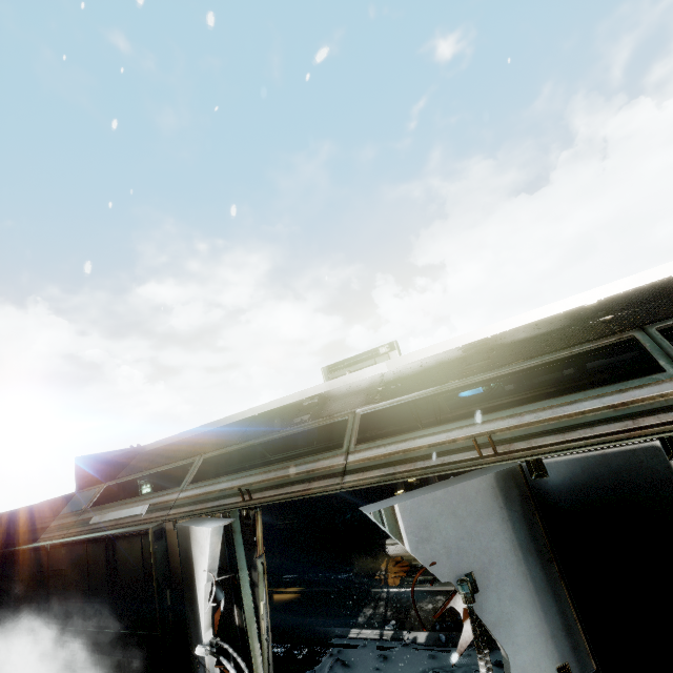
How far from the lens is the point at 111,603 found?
18.9ft

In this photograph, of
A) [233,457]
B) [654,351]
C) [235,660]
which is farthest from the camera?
[233,457]

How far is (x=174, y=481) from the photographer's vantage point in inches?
525

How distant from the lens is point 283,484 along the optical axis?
4812mm

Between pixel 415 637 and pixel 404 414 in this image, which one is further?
pixel 404 414

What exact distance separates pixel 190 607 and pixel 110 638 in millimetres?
2611

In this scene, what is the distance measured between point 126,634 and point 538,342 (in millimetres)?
8067

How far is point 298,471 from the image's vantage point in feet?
15.9

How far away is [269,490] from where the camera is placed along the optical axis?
4.87 meters

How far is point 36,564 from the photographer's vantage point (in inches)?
284

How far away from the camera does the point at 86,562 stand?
20.6 ft

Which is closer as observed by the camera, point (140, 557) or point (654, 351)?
point (654, 351)

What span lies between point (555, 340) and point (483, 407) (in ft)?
17.5

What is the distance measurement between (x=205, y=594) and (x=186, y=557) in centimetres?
67

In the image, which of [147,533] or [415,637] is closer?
[147,533]

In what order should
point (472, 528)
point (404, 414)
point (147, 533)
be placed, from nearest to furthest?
point (472, 528)
point (147, 533)
point (404, 414)

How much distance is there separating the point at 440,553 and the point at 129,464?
10512 millimetres

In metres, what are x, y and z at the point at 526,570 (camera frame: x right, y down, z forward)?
(1.59, 1.96, 2.81)

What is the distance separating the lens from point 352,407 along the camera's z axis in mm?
6312

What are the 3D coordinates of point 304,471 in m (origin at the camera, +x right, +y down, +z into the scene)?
(-0.45, 1.92, 4.77)

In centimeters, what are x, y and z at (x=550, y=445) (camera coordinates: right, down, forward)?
(204, 104, 321)

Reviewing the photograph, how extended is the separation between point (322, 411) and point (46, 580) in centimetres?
666

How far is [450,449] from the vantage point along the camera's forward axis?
3.76 meters
